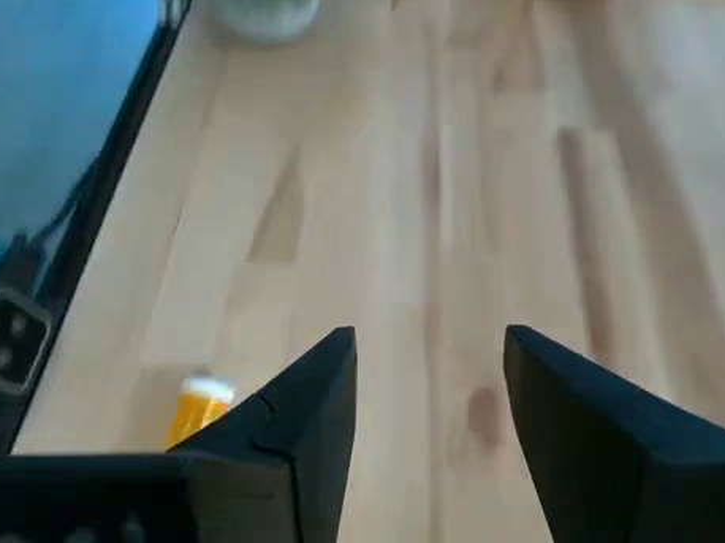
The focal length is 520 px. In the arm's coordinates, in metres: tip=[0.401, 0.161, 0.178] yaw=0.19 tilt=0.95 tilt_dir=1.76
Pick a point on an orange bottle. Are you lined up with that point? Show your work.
Orange bottle: pixel (203, 407)
Spot straight below the gripper: (414, 495)
Error right in the image ≈ -0.110 m
Error up in the image ≈ 0.038 m
Image right, in the arm's axes = (cos(yaw), sin(yaw)) = (cos(0.19), sin(0.19)) = (0.982, 0.189)
Image up, in the arm's axes = (-sin(yaw), cos(yaw)) = (-0.189, 0.982)
Move = error right * image right + error up * image up = -0.110 * (0.982, 0.189) + 0.038 * (-0.189, 0.982) = (-0.115, 0.017) m
Target = tip + move = (0.401, 0.161) + (-0.115, 0.017) = (0.286, 0.178) m
Distance to move = sqrt((-0.115)^2 + 0.017^2) = 0.116 m
Lined up (within 0.02 m)? 0.116 >= 0.02, so no
